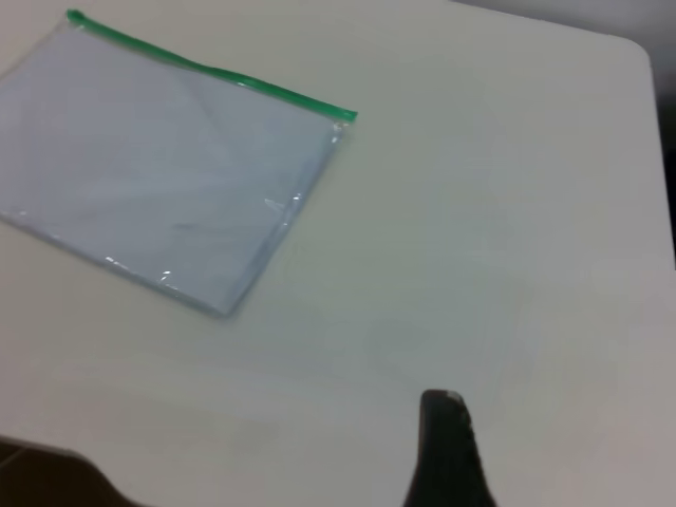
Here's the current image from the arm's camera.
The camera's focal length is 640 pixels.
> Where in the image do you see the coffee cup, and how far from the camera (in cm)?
I can't tell, because I don't see any coffee cup.
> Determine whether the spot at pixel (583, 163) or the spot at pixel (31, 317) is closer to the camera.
Should be the spot at pixel (31, 317).
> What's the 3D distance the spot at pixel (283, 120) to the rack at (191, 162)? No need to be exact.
I don't see a rack.
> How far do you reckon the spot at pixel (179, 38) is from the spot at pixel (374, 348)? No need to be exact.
It's about 38 cm.
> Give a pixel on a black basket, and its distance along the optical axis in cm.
No black basket in view, so I can't say.
